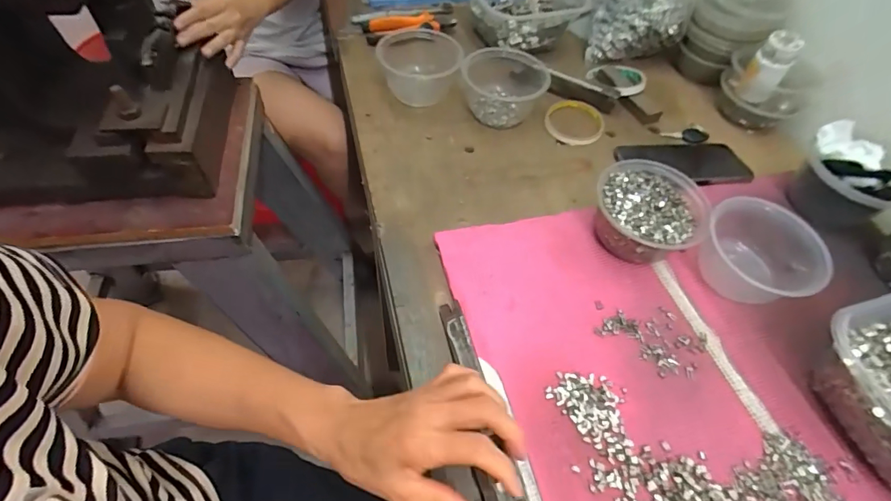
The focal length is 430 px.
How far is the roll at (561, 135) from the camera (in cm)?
60.9
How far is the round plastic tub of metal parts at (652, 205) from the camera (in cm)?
47.0
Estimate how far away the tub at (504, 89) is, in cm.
60.1
